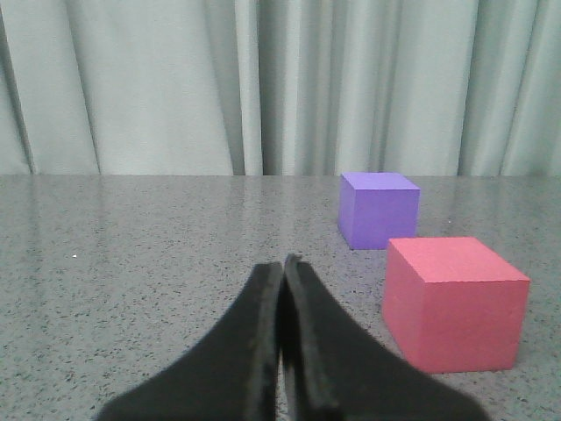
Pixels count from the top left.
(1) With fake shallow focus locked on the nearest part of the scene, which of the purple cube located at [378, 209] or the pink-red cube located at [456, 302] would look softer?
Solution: the purple cube
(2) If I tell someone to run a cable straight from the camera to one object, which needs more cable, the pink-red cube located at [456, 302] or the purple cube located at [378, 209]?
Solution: the purple cube
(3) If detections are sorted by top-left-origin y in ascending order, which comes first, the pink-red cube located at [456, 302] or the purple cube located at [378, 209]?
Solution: the purple cube
